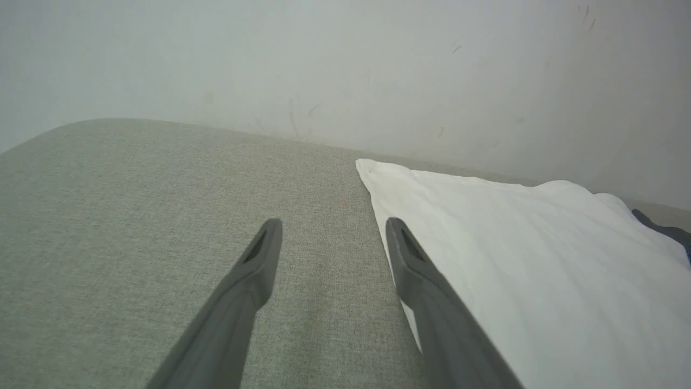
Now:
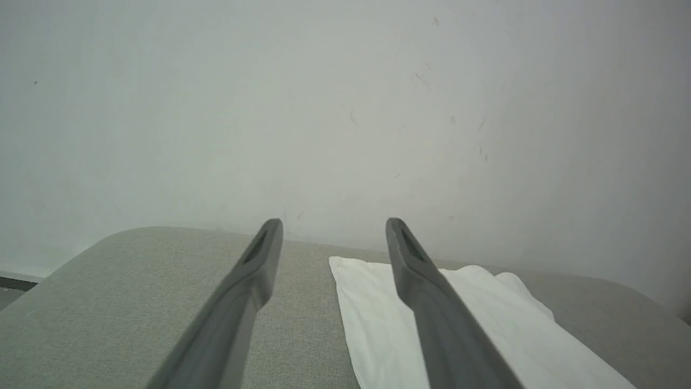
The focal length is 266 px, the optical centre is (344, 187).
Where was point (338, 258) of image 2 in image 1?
[369, 161]
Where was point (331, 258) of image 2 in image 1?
[359, 161]
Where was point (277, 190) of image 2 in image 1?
[281, 74]
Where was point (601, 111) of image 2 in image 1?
out of view
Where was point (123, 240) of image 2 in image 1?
[66, 133]
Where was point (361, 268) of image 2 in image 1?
[403, 176]
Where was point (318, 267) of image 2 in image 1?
[340, 172]
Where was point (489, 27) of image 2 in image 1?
out of view
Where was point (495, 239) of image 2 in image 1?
[564, 154]
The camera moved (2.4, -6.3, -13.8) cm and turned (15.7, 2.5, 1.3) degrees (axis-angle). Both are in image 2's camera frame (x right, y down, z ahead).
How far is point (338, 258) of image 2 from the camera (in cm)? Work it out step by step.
In image 1: (369, 161)
Lens distortion: small
With the camera's turn undone = (369, 161) rotated by (-15.7, -2.5, -1.3) degrees = (358, 234)
Shift in y = 234 - 258 = -24 px
Pixels from centre = 234 - 187 = 47 px
Depth = (focal length * move down - pixels from centre * move ahead) / shift = (266 * (-6.3) - 47 * (-13.8)) / (-24) = (-1675.8 - (-648.6)) / (-24) = -1027.2 / (-24) = 42.8 cm
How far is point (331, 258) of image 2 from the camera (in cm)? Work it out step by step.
In image 1: (359, 161)
Lens distortion: small
With the camera's turn undone = (359, 161) rotated by (-15.7, -2.5, -1.3) degrees = (348, 234)
Shift in y = 234 - 258 = -24 px
Pixels from centre = 234 - 187 = 47 px
Depth = (focal length * move down - pixels from centre * move ahead) / shift = (266 * (-6.3) - 47 * (-13.8)) / (-24) = (-1675.8 - (-648.6)) / (-24) = -1027.2 / (-24) = 42.8 cm
